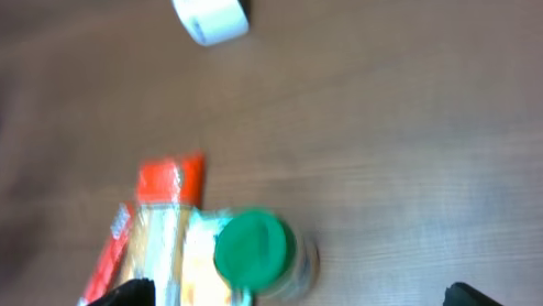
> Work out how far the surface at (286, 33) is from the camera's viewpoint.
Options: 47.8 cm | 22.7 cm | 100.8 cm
47.8 cm
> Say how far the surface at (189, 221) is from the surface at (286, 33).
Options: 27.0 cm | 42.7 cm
27.0 cm
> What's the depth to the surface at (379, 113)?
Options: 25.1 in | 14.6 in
14.6 in
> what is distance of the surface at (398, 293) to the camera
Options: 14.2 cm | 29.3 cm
29.3 cm
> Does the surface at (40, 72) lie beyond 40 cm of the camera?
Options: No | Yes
Yes
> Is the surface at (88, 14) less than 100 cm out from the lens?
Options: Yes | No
Yes
